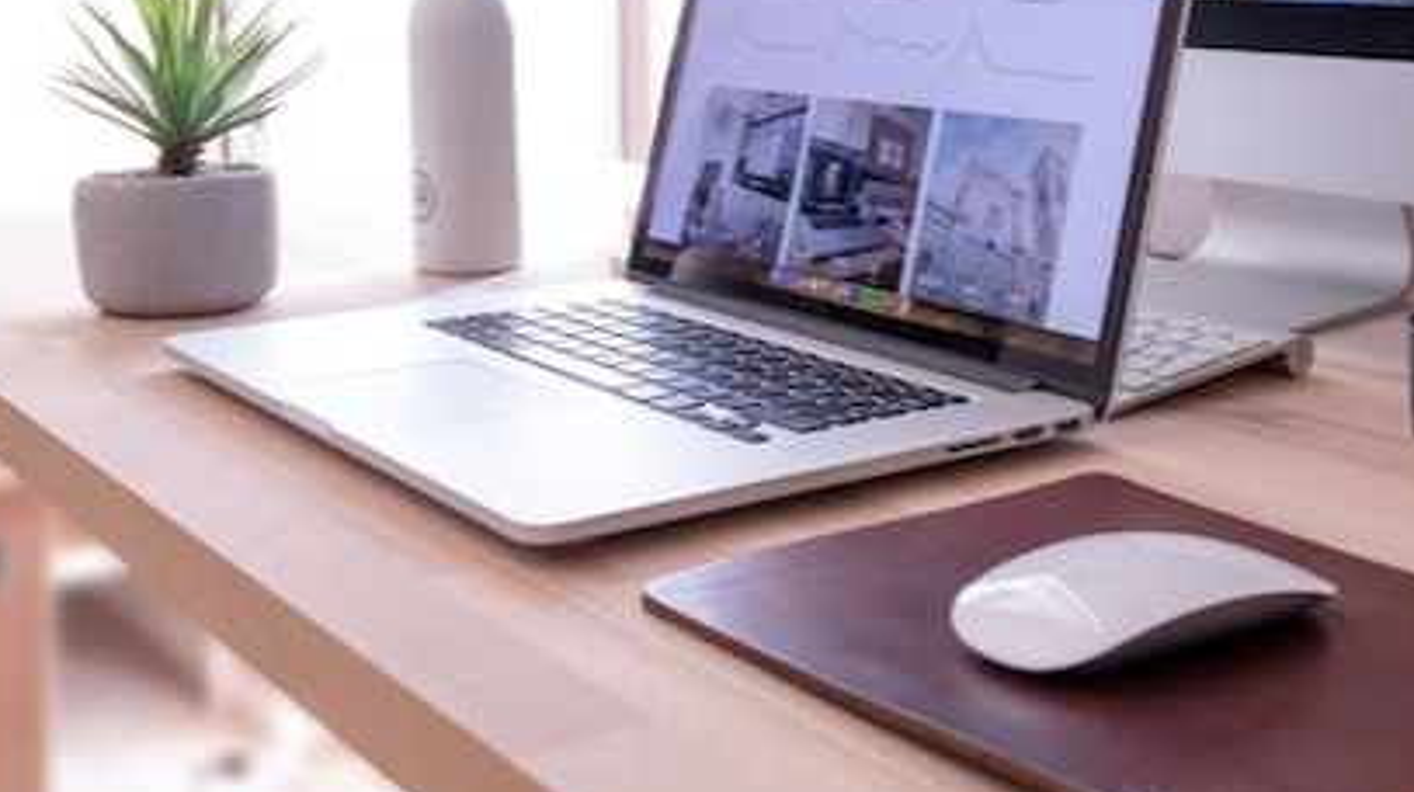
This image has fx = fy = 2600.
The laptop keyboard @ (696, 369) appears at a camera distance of 1048 millimetres.
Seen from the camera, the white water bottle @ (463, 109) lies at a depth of 1306 millimetres.
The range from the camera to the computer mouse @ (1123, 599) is 772 millimetres.
